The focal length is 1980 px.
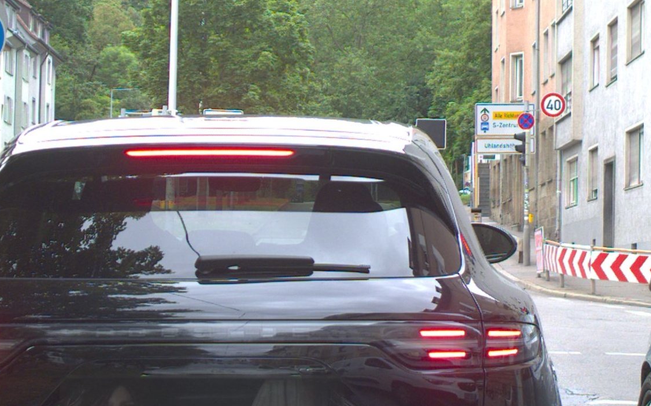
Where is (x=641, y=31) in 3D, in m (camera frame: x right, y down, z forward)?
(6.95, -3.75, 43.63)

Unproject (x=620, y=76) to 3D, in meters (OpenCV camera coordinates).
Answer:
(6.90, -2.94, 46.31)

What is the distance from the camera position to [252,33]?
211ft

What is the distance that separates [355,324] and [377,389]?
174 mm

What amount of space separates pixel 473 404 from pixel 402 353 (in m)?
0.25

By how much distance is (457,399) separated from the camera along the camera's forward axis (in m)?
5.02

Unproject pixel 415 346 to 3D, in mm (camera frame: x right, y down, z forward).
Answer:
(224, 353, 4912)

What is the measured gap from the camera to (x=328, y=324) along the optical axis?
490 centimetres

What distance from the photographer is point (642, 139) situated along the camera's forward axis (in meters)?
43.1

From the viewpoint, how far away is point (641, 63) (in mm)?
43416

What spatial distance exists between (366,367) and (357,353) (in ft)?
0.23

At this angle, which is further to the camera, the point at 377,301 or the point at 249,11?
the point at 249,11

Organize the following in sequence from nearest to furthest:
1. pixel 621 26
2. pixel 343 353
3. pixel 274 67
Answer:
1. pixel 343 353
2. pixel 621 26
3. pixel 274 67

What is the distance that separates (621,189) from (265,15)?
1839 centimetres

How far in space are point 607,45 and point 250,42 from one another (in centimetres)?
1546

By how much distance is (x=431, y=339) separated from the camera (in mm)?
5118

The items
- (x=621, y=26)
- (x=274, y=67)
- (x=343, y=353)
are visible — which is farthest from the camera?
(x=274, y=67)

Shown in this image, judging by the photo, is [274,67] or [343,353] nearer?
[343,353]

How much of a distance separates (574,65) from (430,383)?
49.6 metres

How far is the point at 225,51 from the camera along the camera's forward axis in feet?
201

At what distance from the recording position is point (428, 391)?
5.08 metres

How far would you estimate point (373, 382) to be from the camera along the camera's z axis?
4.85m
